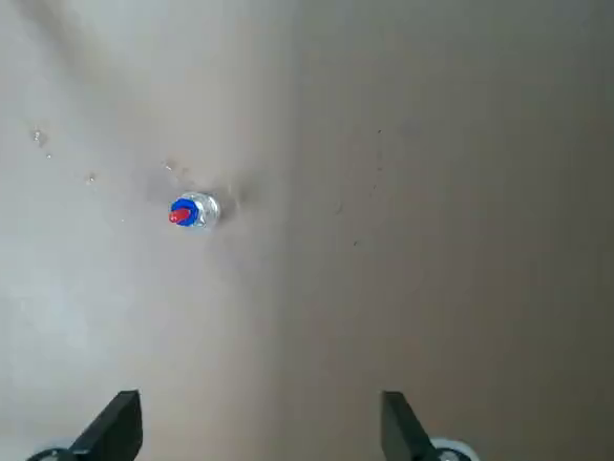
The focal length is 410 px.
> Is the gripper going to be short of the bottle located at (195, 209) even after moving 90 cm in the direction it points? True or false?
false
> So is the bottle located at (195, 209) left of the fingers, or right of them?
left
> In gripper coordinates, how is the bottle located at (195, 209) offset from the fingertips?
11.0 cm left, 6.8 cm up, 37.8 cm forward
